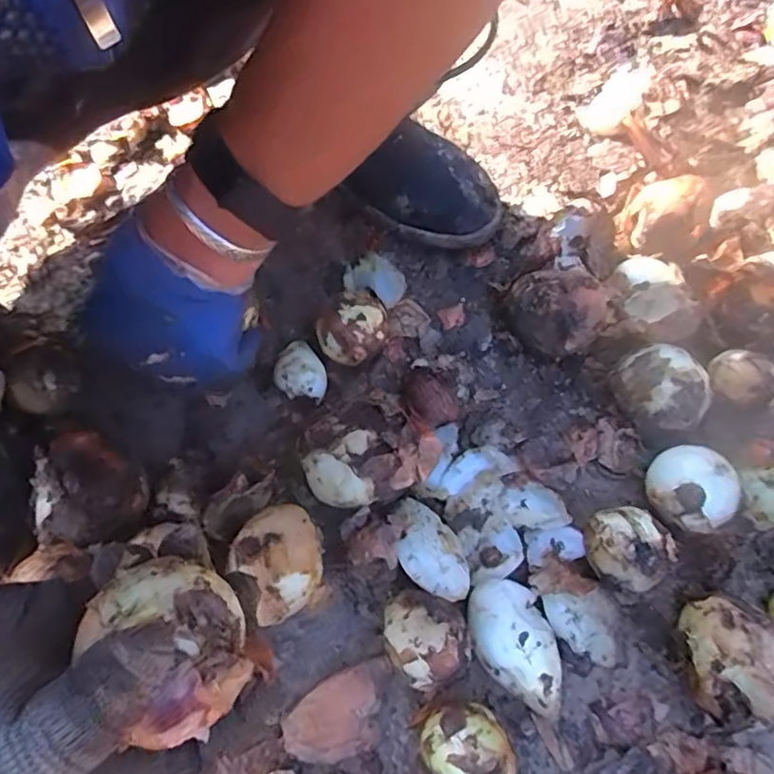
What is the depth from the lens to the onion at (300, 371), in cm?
46.3
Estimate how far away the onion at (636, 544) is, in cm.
40.5
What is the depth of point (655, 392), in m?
0.426
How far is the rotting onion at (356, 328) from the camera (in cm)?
46.0
